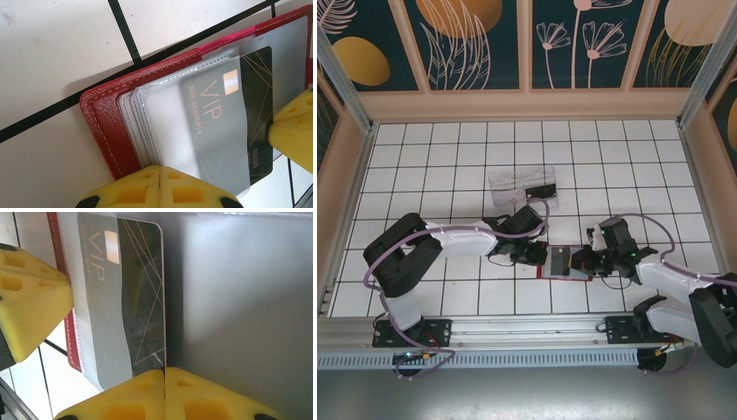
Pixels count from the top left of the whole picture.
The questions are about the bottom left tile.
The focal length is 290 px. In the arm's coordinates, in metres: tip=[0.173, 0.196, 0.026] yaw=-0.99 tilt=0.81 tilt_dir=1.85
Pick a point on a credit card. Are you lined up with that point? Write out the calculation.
Credit card: at (144, 299)
Going straight down, the gripper lands at: (185, 371)
Error right in the picture ≈ -0.013 m
Error up in the picture ≈ 0.026 m
Picture right, in the arm's axes = (cos(yaw), sin(yaw)) = (cos(-0.99), sin(-0.99)) = (0.549, -0.836)
Picture up, in the arm's axes = (-sin(yaw), cos(yaw)) = (0.836, 0.549)
Move = error right · picture right + error up · picture up = -0.013 · (0.549, -0.836) + 0.026 · (0.836, 0.549) = (0.015, 0.025) m
Goal = tip + move = (0.173, 0.196) + (0.015, 0.025) = (0.188, 0.221) m
Length of the move = √(0.015² + 0.025²) = 0.029 m
Lined up (within 0.02 m)? 0.029 ≥ 0.02, so no
